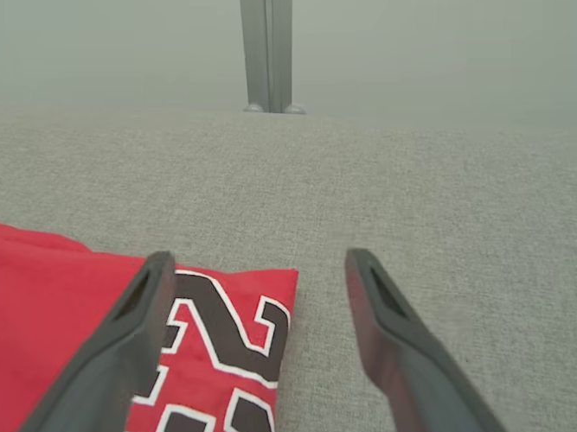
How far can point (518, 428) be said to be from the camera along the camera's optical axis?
0.186m

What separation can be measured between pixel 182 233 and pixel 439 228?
0.163 meters

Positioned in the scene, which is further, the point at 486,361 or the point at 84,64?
the point at 84,64

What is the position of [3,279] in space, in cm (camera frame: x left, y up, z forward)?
(13.9, -3.1, 19.4)

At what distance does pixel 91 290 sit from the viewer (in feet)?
0.629

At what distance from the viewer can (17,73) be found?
788 millimetres

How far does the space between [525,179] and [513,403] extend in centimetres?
18.9

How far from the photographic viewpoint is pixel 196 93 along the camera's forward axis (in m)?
0.759

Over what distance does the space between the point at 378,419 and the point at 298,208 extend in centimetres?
14.5

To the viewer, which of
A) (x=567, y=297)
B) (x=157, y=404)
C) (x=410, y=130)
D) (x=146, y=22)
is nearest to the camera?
(x=157, y=404)

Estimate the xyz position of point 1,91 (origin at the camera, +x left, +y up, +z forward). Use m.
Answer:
(0.589, 0.258, 0.821)

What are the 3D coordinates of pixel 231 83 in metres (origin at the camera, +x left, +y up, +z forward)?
(0.100, 0.229, 0.737)

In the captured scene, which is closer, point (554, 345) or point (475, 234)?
point (554, 345)

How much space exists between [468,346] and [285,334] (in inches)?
3.58

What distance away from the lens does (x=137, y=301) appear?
8.9 cm

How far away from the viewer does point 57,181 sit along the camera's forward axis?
322 millimetres

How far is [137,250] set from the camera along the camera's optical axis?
0.852 feet

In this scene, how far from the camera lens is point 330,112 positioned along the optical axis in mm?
741

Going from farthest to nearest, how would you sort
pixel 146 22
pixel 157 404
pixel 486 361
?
pixel 146 22
pixel 486 361
pixel 157 404

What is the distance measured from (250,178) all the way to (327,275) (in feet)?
0.363

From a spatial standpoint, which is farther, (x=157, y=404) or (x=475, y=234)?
(x=475, y=234)

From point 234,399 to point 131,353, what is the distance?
93 mm

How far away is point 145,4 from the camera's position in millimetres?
675
